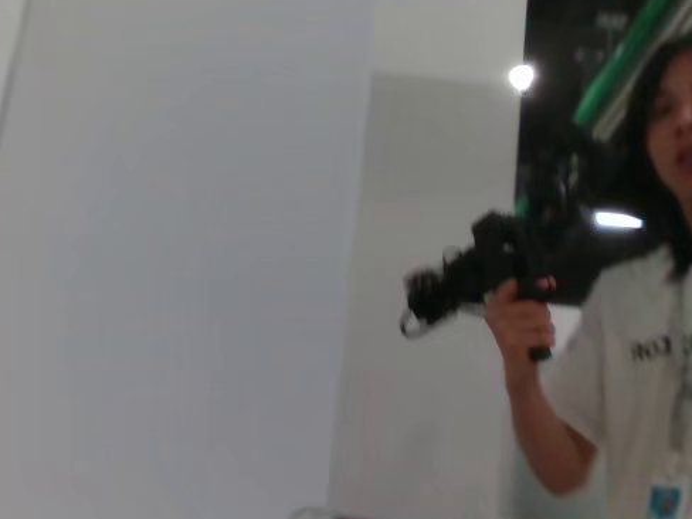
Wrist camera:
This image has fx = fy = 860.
Tell me the distance from the camera to the point at <468, 406>.

Around 6.1 feet.

Tell me the distance from the camera to the point at <128, 387>.

Around 2.8 feet.

Tell me the distance from the camera to the point at <440, 115>.

Around 6.7 feet.

Tell me the distance from the camera to the point at <494, 403>.

Around 6.1 feet.

Tell me the distance from the camera to the point at <197, 95>.

Around 3.2 feet.

Tell me the distance from the camera to the point at <109, 200>.

Around 3.0 feet.

